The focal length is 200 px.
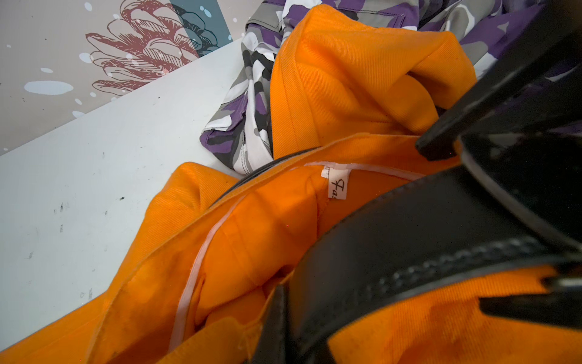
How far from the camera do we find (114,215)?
10.56 inches

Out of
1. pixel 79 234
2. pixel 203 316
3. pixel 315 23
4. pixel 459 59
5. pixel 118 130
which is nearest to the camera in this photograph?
pixel 203 316

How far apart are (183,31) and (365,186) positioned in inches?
19.45

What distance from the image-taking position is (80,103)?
1.416 ft

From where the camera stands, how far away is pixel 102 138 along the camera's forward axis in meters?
0.360

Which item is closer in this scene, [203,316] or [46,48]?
[203,316]

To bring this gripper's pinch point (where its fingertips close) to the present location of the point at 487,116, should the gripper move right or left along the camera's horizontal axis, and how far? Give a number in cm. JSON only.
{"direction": "right", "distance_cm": 6.7}

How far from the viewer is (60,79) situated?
396 mm

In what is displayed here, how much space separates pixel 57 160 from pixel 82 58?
0.625 feet

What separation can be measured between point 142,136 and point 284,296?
0.372 meters

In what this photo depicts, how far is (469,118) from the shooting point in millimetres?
73

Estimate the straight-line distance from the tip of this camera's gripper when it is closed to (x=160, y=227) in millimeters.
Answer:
128

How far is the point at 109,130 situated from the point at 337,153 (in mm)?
419

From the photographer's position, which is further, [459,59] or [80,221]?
[80,221]

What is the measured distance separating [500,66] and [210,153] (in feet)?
0.950

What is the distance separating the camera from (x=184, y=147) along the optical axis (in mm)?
309

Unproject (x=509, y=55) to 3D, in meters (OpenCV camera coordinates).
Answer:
(0.070, -0.037, 0.065)

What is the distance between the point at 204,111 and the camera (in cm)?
34.6

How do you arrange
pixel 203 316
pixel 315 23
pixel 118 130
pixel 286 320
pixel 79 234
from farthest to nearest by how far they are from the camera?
pixel 118 130 > pixel 79 234 > pixel 315 23 > pixel 203 316 > pixel 286 320

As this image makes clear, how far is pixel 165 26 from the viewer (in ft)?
1.378

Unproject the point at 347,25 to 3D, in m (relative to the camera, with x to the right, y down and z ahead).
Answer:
(0.070, -0.173, 0.248)

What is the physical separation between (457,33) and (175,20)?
1.612 ft

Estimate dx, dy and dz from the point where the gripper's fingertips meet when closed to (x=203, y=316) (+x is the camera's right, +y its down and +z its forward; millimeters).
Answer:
(-59, 37, 44)

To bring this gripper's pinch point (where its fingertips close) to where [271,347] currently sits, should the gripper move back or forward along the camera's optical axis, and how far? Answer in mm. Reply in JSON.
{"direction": "back", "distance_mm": 35}

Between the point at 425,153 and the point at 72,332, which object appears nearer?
the point at 425,153

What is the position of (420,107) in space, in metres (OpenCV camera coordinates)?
(0.106, -0.053, 0.165)

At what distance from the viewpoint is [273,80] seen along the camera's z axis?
0.677ft
